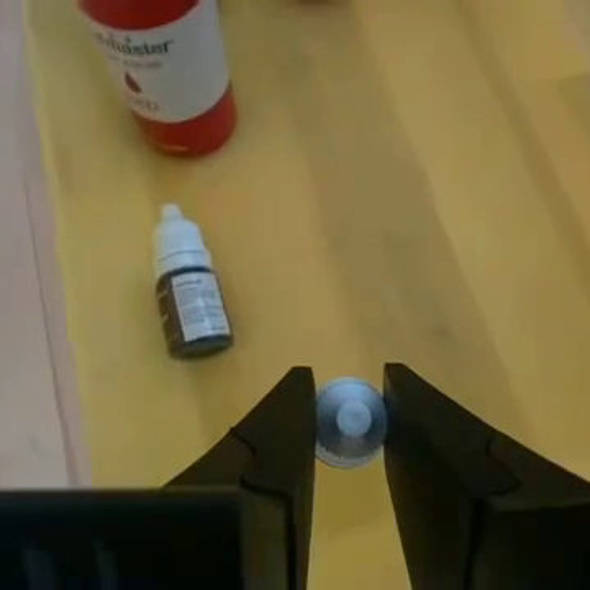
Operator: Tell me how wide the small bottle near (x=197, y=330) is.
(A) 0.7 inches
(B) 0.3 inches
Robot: A
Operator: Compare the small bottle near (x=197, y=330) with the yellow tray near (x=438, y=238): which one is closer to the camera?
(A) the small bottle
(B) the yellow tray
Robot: A
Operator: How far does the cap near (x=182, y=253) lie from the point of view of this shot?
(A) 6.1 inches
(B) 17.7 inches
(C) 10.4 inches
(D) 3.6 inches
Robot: A
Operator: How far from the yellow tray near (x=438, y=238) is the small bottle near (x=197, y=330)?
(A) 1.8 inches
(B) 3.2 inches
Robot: B
